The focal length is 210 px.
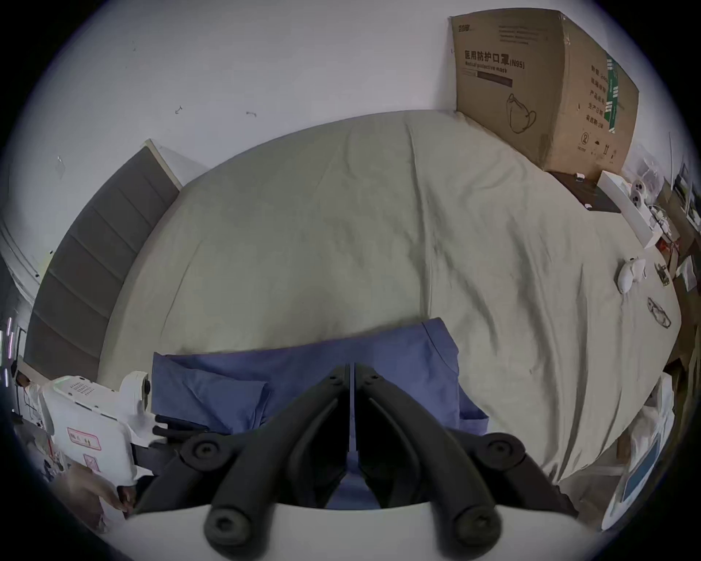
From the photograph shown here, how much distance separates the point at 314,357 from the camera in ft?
0.705

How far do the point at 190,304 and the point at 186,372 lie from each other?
141 millimetres

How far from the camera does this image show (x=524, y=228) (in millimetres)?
253

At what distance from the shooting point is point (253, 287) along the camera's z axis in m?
0.296

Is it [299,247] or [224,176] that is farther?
[224,176]

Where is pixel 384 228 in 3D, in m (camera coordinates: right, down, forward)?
(0.051, -0.078, 0.304)

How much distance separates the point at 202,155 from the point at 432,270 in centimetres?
118.1

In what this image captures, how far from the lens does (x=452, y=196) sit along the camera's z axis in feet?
1.040

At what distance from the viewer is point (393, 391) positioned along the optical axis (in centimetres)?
7.7

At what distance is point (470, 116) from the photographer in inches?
22.81

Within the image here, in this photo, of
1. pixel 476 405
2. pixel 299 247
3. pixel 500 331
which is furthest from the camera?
pixel 299 247

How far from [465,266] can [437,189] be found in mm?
176

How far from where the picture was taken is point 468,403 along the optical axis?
15.7cm

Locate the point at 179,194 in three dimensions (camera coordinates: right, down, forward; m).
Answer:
(-0.918, -0.466, 0.798)

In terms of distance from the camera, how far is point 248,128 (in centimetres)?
70.7

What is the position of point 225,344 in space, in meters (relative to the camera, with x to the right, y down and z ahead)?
(-0.179, 0.092, 0.253)

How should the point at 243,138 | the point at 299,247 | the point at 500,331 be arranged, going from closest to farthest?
the point at 500,331 < the point at 299,247 < the point at 243,138

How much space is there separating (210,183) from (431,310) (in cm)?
90.1

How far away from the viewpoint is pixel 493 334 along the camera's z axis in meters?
0.190

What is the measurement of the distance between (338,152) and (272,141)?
0.487 meters

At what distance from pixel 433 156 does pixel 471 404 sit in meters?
0.488

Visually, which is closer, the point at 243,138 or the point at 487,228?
the point at 487,228

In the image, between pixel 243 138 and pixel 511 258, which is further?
pixel 243 138
